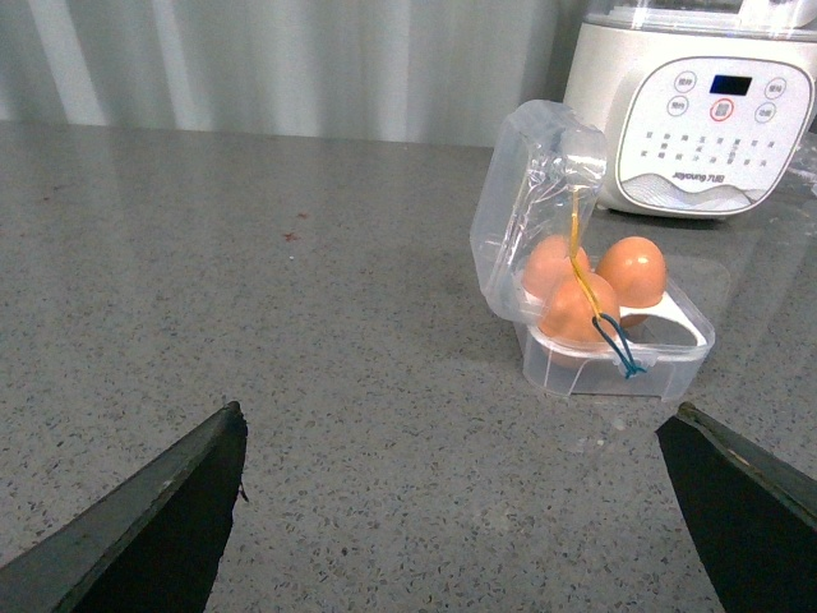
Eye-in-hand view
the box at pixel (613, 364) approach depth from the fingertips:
5.2 in.
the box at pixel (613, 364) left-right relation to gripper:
Right.
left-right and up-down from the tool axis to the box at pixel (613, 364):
Right 3.7 in / down 3.2 in.
